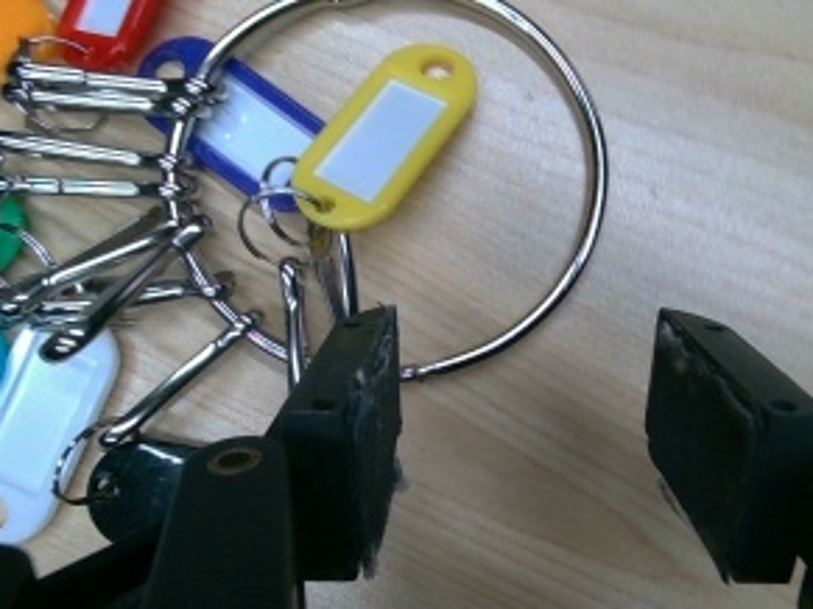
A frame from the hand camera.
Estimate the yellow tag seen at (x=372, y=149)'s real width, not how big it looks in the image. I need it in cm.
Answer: 2.2 cm.
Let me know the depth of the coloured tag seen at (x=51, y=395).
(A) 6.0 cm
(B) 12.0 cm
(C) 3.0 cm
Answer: (B) 12.0 cm
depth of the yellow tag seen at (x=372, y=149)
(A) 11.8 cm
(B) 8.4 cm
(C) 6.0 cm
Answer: (A) 11.8 cm
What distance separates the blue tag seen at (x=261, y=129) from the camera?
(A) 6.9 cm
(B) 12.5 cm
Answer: (B) 12.5 cm
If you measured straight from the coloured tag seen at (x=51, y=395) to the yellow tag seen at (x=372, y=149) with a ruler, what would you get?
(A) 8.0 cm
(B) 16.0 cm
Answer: (A) 8.0 cm
